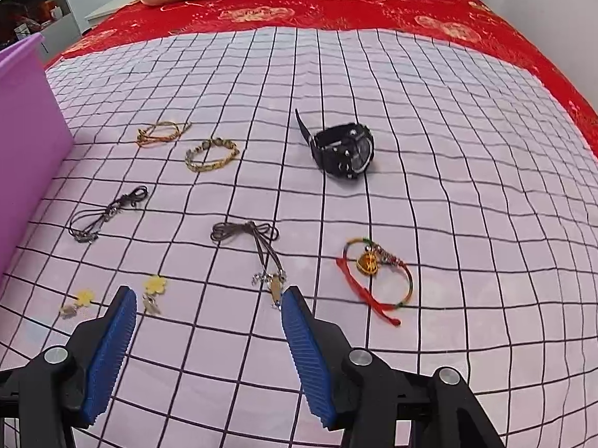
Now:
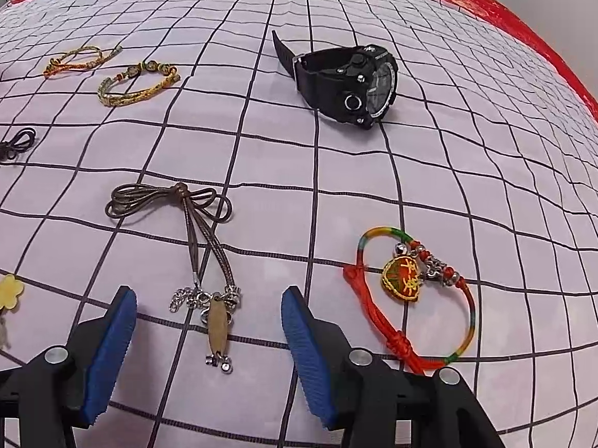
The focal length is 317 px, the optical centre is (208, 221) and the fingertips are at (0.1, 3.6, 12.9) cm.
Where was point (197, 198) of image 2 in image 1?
[260, 229]
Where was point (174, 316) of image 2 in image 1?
[254, 286]
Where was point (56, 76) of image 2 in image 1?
[148, 146]
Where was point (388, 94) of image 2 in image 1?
[368, 155]
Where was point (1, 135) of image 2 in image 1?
[116, 188]
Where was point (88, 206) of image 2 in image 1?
[198, 235]
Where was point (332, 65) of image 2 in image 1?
[332, 141]
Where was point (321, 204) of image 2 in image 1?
[325, 228]
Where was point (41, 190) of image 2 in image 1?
[162, 226]
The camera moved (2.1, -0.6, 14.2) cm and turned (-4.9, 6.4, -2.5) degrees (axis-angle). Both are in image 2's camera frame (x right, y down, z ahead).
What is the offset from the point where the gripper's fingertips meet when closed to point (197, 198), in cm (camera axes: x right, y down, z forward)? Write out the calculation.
Same point in image 1: (260, 229)
Lens distortion: too large to triangulate
Depth by eye ≈ 16.0 cm
Right of the camera = (x - centre x) * depth / focal length = (197 - 208) * 16.0 / 317 = -0.6 cm
Down from the camera = (y - centre y) * depth / focal length = (198 - 221) * 16.0 / 317 = -1.2 cm
From the fingertips = (right, down, depth) - fingertips = (-0.6, -1.2, 16.0) - (0.1, 3.6, 12.9) = (-0.7, -4.8, 3.1) cm
Would closing now pinch that exact spot? no
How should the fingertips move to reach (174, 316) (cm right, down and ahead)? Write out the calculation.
Same point in image 1: (254, 286)
Lens distortion: small
With the camera's turn undone = (254, 286) rotated by (4.9, -6.4, 2.5) degrees = (216, 259)
Parallax in y = 259 - 316 = -57 px
Pixels from centre = 259 - 221 = 38 px
Depth = (focal length * move down - pixels from centre * move ahead) / parallax = (317 * (-0.6) - 38 * 14.2) / (-57) = (-190.2 - 539.6) / (-57) = -729.8 / (-57) = 12.8 cm
Right of the camera = (x - centre x) * depth / focal length = (174 - 208) * 12.8 / 317 = -1.4 cm
Down from the camera = (y - centre y) * depth / focal length = (316 - 221) * 12.8 / 317 = 3.8 cm
From the fingertips = (right, down, depth) - fingertips = (-1.4, 3.8, 12.8) - (0.1, 3.6, 12.9) = (-1.5, 0.2, -0.1) cm
Would closing now pinch that exact spot? yes
